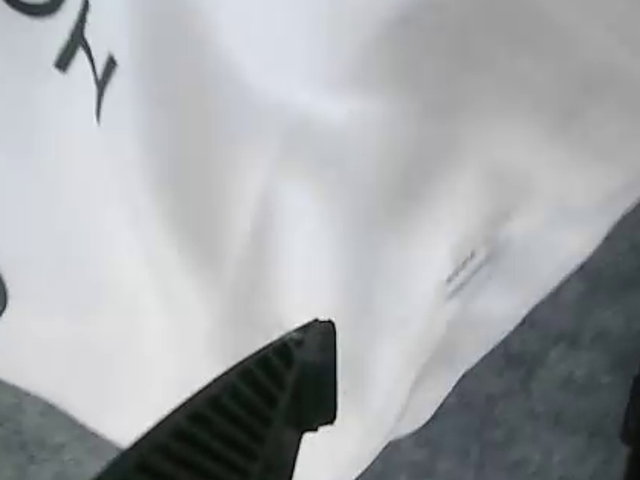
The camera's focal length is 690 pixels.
The point at (133, 254) has a depth from the camera of 18 cm.
Relative to the camera, the point at (426, 219) sits at a depth of 16 cm.
The point at (71, 254) sits 18 cm from the camera.
From the lens, the point at (98, 75) is about 16 cm away.
The straight-line distance between the point at (71, 254) and the point at (335, 9) is 9 cm.
